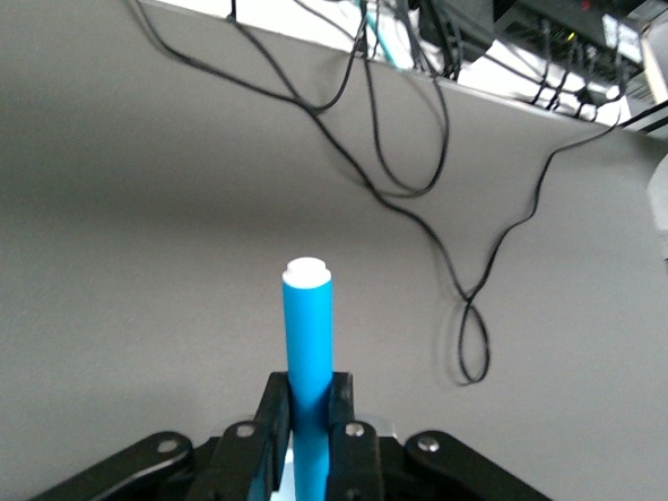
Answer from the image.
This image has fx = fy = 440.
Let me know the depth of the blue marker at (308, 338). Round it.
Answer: About 0.13 m.
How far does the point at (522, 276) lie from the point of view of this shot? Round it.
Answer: About 0.45 m.
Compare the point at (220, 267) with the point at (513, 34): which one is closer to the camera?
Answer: The point at (220, 267).
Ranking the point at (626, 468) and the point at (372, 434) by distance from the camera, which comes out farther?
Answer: The point at (626, 468).
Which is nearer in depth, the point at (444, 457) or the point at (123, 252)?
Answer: The point at (444, 457).
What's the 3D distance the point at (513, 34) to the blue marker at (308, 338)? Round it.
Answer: About 0.57 m.
